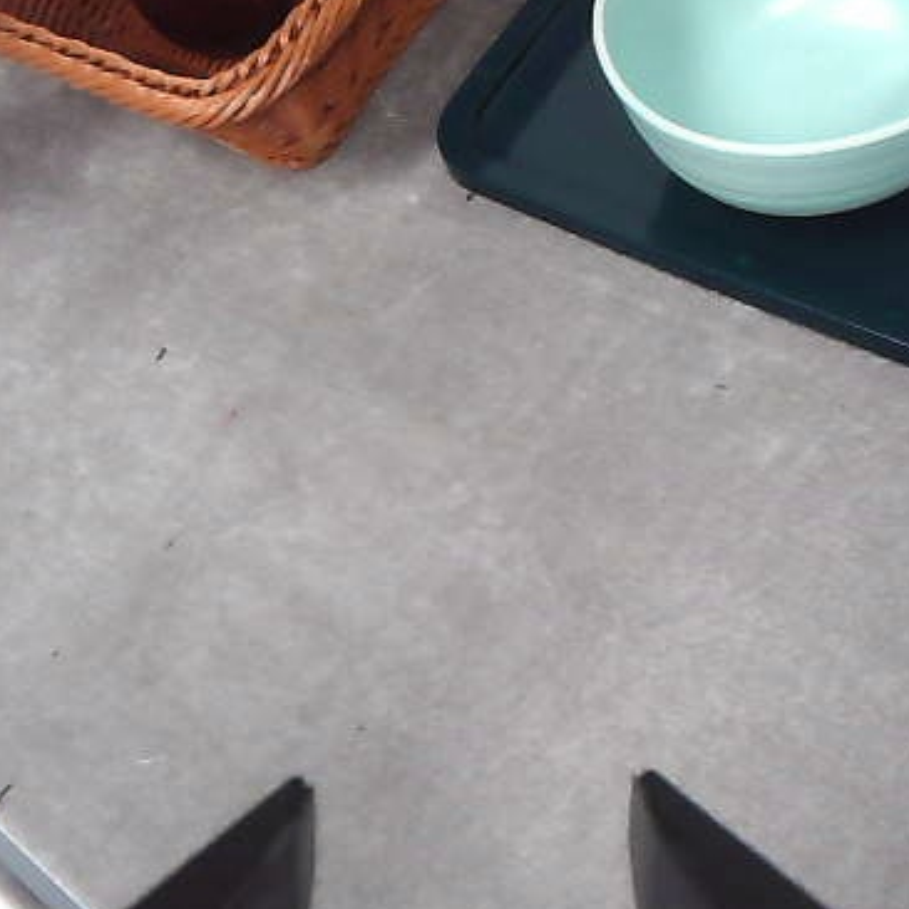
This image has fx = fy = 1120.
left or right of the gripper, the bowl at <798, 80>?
right
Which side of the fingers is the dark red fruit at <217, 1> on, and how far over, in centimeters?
left 9.1 centimeters
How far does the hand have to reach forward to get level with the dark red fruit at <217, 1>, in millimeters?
350 millimeters
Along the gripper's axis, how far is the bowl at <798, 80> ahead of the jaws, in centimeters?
28.0 centimeters
